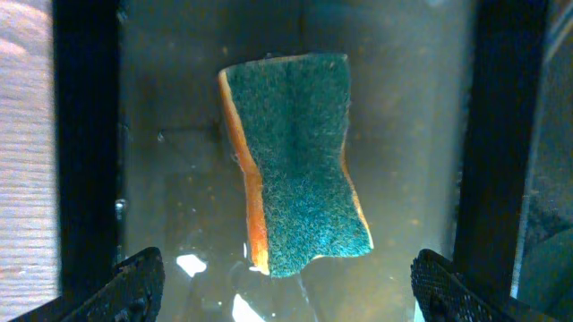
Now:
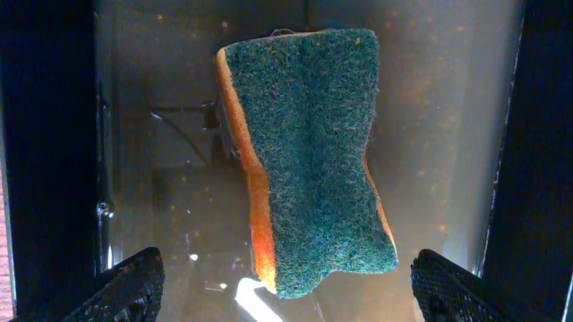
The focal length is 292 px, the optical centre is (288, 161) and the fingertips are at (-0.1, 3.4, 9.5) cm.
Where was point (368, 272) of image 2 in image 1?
[346, 255]
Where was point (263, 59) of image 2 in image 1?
[257, 79]
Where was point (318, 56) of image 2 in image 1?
[301, 76]
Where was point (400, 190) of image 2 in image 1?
[377, 189]
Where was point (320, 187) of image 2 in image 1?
[305, 183]
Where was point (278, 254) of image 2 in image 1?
[270, 239]
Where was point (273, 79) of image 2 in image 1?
[264, 94]
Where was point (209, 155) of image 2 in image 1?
[212, 161]
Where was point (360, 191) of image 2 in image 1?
[337, 186]
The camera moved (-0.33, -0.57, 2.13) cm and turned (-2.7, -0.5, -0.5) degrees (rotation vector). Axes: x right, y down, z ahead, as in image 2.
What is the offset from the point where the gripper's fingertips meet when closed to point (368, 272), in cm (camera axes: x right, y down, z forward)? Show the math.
Match in image 1: (346, 255)
Lens distortion: small
Corrected for the turn = (346, 255) rotated by (2.7, 0.5, 0.5) degrees = (347, 241)
Parallax in y = 241 - 272 = -31 px
Pixels from centre = 241 - 161 = 80 px
Depth = (focal length · move down - pixels from centre · move ahead) / parallax = (292 · (-0.57) - 80 · 2.13) / (-31) = (-166.44 - 170.4) / (-31) = -336.84 / (-31) = 10.9 cm
Right of the camera = (x - centre x) · depth / focal length = (368 - 288) · 10.9 / 292 = 3.0 cm
Down from the camera = (y - centre y) · depth / focal length = (272 - 161) · 10.9 / 292 = 4.1 cm
Offset = (right, down, depth) - fingertips = (3.0, 4.1, 10.9) - (-0.1, 3.4, 9.5) = (3.1, 0.7, 1.4) cm
Would the fingertips close on that exact spot? maybe
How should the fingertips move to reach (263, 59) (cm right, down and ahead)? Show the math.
Match in image 1: (257, 79)
Lens distortion: small
Corrected for the turn = (257, 79) rotated by (2.7, 0.5, 0.5) degrees = (260, 64)
Parallax in y = 64 - 59 = 5 px, too small to triangulate
Depth ≈ 9.1 cm
Right of the camera = (x - centre x) · depth / focal length = (263 - 288) · 9.1 / 292 = -0.8 cm
Down from the camera = (y - centre y) · depth / focal length = (59 - 161) · 9.1 / 292 = -3.2 cm
Offset = (right, down, depth) - fingertips = (-0.8, -3.2, 9.1) - (-0.1, 3.4, 9.5) = (-0.7, -6.6, -0.4) cm
Would the fingertips close on that exact spot? no
